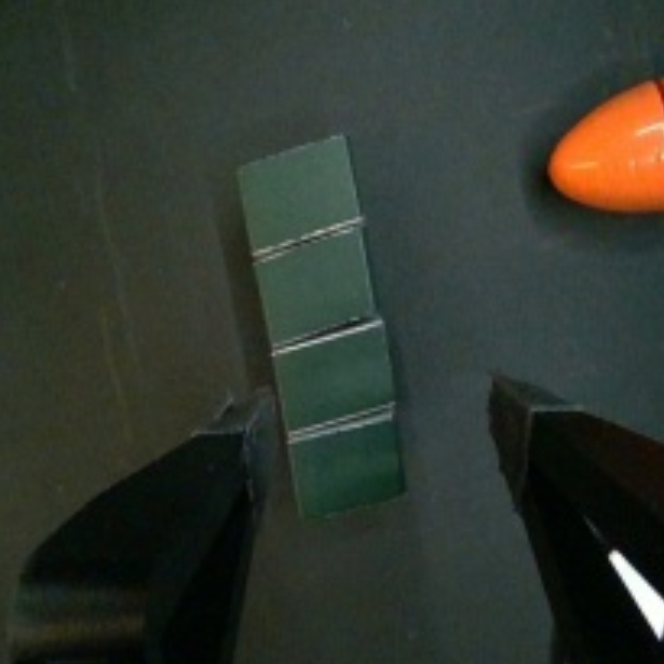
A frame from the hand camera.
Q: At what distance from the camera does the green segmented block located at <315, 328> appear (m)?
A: approximately 0.166 m
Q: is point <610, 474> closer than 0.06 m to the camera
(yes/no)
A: no
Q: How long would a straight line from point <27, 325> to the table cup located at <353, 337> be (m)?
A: no table cup visible
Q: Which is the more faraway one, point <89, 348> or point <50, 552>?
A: point <89, 348>
